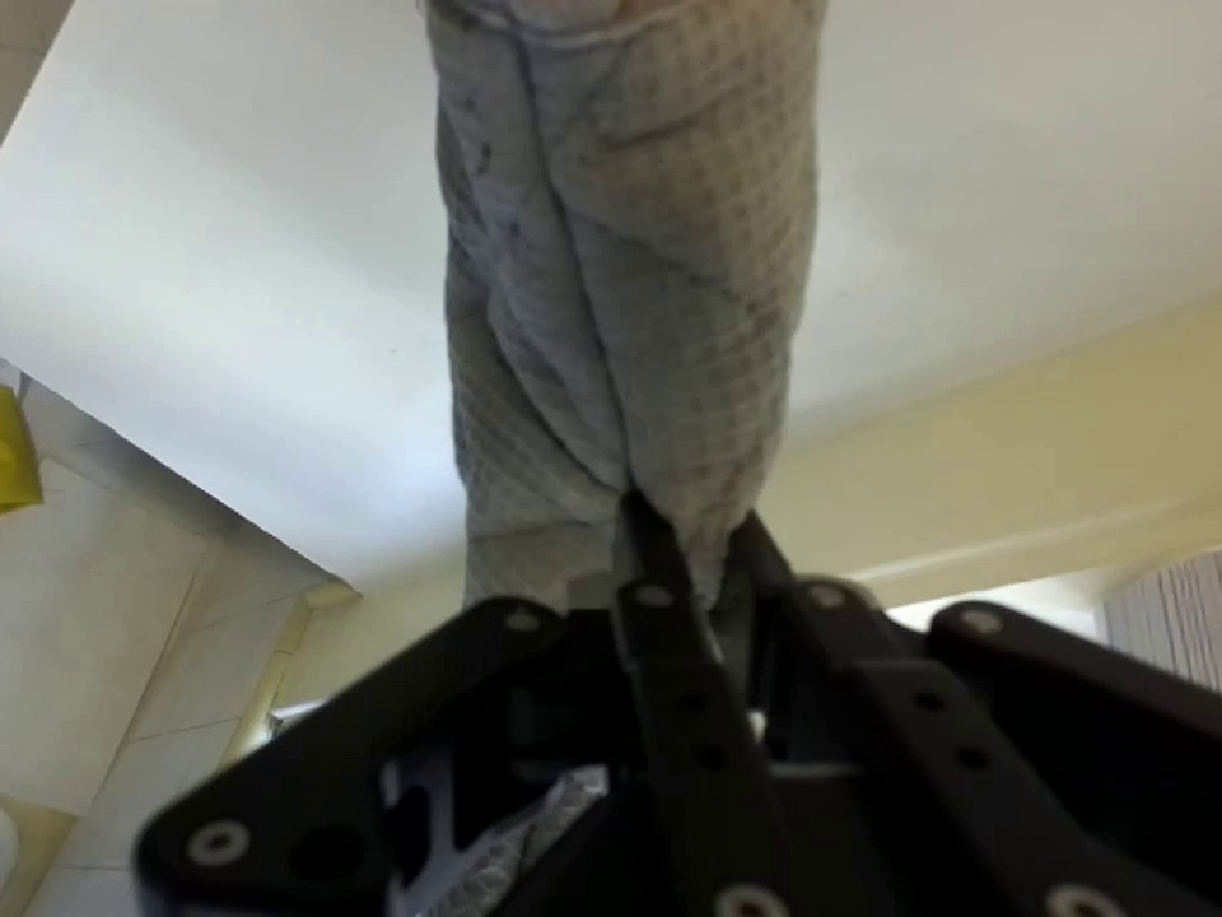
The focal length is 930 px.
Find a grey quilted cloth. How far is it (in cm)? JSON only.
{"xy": [626, 135], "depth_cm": 12.8}
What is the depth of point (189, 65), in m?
0.349
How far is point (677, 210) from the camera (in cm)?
13.2
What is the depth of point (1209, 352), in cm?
29.6
